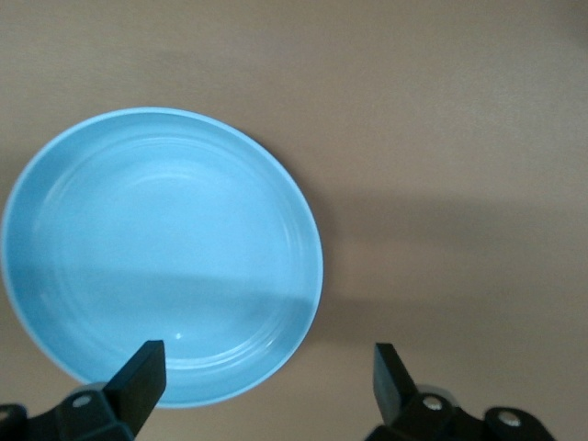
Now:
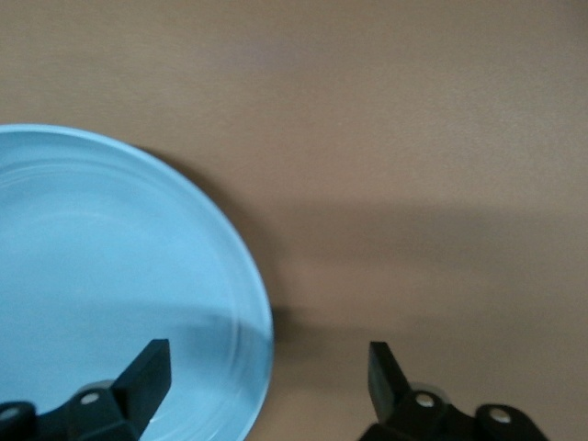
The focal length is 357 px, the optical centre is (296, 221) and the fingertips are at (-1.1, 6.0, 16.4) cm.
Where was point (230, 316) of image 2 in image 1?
[283, 285]
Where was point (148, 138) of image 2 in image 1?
[226, 116]
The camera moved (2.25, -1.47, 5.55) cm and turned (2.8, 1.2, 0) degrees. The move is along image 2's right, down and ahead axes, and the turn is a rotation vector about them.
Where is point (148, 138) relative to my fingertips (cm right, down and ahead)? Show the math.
Match in image 1: (226, 116)
Lens distortion: small
Corrected for the turn = (226, 116) rotated by (-2.8, -1.2, 0) degrees = (219, 134)
Shift in x = 219 - 148 = 71 px
Pixels from centre = 219 - 296 = -77 px
Depth = (focal length * move right - pixels from centre * move ahead) / shift = (357 * 2.25 - (-77) * 5.55) / 71 = (803.25 - (-427.35)) / 71 = 1230.6 / 71 = 17.3 cm
Right of the camera = (x - centre x) * depth / focal length = (148 - 296) * 17.3 / 357 = -7.2 cm
Down from the camera = (y - centre y) * depth / focal length = (138 - 221) * 17.3 / 357 = -4.0 cm
Offset = (right, down, depth) - fingertips = (-7.2, -4.0, 17.3) - (-1.1, 6.0, 16.4) = (-6.1, -10.0, 0.9) cm
Is that point where the fingertips would close? no
